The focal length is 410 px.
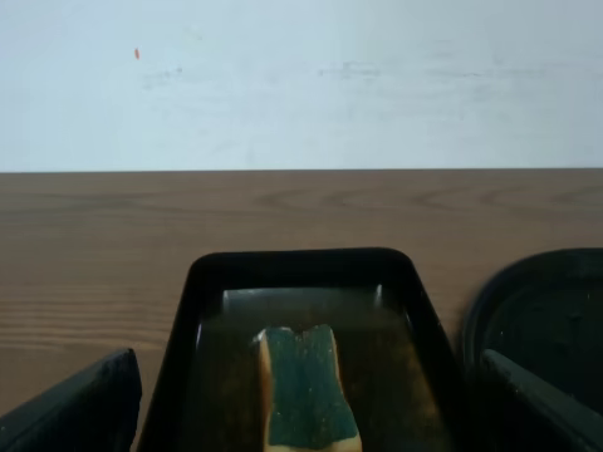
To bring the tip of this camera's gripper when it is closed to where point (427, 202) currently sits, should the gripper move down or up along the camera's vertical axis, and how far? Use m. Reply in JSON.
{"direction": "up", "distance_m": 0.064}

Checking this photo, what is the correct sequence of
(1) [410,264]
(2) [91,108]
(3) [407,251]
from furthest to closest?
(2) [91,108], (3) [407,251], (1) [410,264]

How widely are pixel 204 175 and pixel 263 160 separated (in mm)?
89

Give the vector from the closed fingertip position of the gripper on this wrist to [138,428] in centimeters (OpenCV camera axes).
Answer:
(-10.3, 9.5, 16.2)

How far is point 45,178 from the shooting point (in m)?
0.590

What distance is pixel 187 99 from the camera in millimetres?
554

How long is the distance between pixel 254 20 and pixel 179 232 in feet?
0.913

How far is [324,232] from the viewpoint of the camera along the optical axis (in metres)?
0.462

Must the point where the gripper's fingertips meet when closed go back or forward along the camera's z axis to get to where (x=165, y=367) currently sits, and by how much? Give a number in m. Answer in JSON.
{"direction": "forward", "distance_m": 0.157}

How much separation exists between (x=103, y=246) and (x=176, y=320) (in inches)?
7.99

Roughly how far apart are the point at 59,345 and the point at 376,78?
469mm

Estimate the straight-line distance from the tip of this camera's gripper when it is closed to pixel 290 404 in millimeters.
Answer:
163

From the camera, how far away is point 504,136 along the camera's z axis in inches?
23.31

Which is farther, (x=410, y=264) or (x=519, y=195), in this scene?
(x=519, y=195)

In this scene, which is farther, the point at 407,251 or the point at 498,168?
the point at 498,168

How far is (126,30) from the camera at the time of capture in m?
0.510

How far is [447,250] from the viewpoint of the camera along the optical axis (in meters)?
0.430

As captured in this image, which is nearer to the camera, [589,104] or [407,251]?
[407,251]

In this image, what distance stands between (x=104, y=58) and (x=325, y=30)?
0.942ft

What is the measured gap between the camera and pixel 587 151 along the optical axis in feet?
1.994

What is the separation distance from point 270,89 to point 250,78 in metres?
0.030

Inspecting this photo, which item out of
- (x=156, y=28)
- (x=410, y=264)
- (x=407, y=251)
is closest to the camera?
(x=410, y=264)

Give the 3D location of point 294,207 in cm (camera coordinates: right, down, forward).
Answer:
(-0.8, -2.3, 51.3)

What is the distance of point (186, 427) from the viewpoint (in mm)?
255

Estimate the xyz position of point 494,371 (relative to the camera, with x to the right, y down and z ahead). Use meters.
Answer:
(0.040, 0.030, 0.084)

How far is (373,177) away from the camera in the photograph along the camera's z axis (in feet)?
1.929

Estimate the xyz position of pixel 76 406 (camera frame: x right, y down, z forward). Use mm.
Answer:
(-39, 31, 70)
